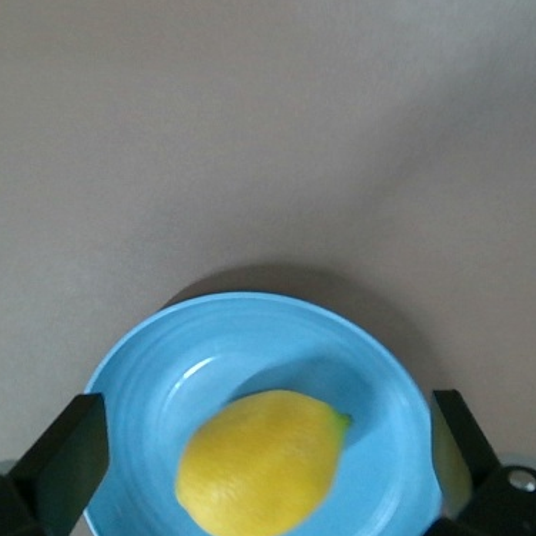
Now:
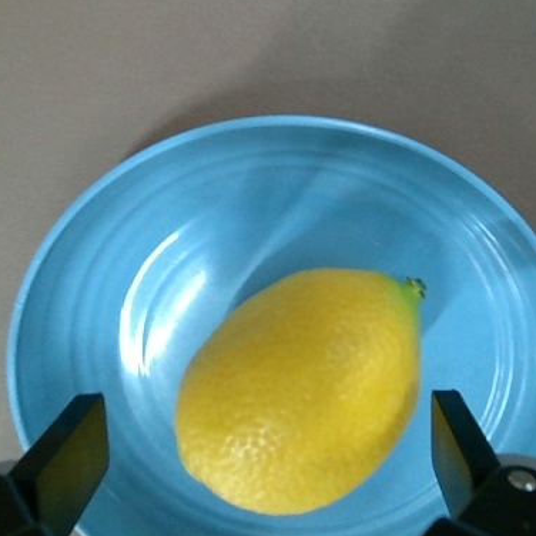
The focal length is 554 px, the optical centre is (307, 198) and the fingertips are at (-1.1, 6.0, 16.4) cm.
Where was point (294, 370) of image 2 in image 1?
[259, 454]
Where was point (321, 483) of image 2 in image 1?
[258, 527]
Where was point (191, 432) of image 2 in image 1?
[189, 475]
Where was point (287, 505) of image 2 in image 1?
[234, 535]
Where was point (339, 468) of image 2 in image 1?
[272, 521]
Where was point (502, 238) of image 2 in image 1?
[410, 400]
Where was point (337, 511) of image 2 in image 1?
out of view
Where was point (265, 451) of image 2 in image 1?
[231, 498]
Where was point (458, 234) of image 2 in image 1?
[384, 390]
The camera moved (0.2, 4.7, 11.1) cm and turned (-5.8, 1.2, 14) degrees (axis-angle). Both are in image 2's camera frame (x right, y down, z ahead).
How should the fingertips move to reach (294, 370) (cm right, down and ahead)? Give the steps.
Match in image 1: (259, 454)
Lens distortion: small, but the parallax is too slight for a reliable depth
Estimated depth ≈ 15.5 cm
Right of the camera = (x - centre x) * depth / focal length = (294 - 307) * 15.5 / 554 = -0.4 cm
Down from the camera = (y - centre y) * depth / focal length = (370 - 198) * 15.5 / 554 = 4.8 cm
Offset = (right, down, depth) - fingertips = (-0.4, 4.8, 15.5) - (-1.1, 6.0, 16.4) = (0.7, -1.2, -0.9) cm
Between the fingers? maybe
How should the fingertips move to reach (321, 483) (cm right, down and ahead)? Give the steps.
Match in image 1: (258, 527)
Lens distortion: small, but the parallax is too slight for a reliable depth
Estimated depth ≈ 15.6 cm
Right of the camera = (x - centre x) * depth / focal length = (321 - 307) * 15.6 / 554 = 0.4 cm
Down from the camera = (y - centre y) * depth / focal length = (483 - 198) * 15.6 / 554 = 8.0 cm
Offset = (right, down, depth) - fingertips = (0.4, 8.0, 15.6) - (-1.1, 6.0, 16.4) = (1.5, 2.0, -0.8) cm
Between the fingers? no
